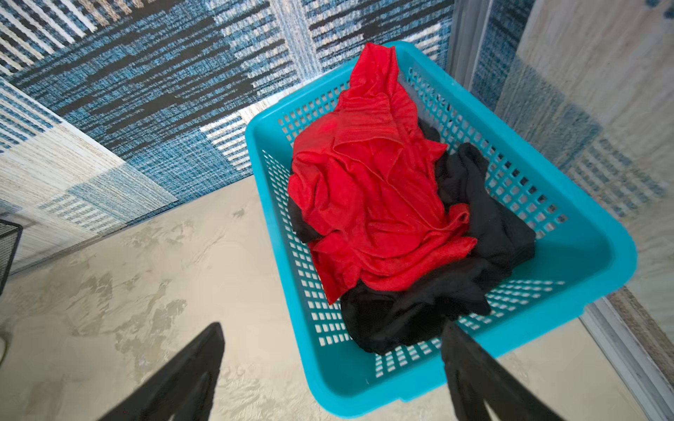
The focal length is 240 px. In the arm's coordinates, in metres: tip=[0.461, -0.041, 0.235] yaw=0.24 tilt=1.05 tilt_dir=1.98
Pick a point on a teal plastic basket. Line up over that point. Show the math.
Teal plastic basket: pixel (583, 262)
Spot straight below the gripper: (377, 355)
Error right in the picture ≈ 0.171 m
Error up in the picture ≈ 0.055 m
Picture right, in the arm's axes = (cos(yaw), sin(yaw)) = (cos(0.24), sin(0.24)) = (0.971, 0.238)
Picture up, in the arm's axes = (-sin(yaw), cos(yaw)) = (-0.238, 0.971)
Move = error right × picture right + error up × picture up = 0.171 × (0.971, 0.238) + 0.055 × (-0.238, 0.971) = (0.153, 0.094) m
Target = tip + move = (0.461, -0.041) + (0.153, 0.094) = (0.614, 0.053) m
Distance to move = √(0.153² + 0.094²) = 0.180 m
Already lined up (within 0.02 m)? 0.180 ≥ 0.02, so no
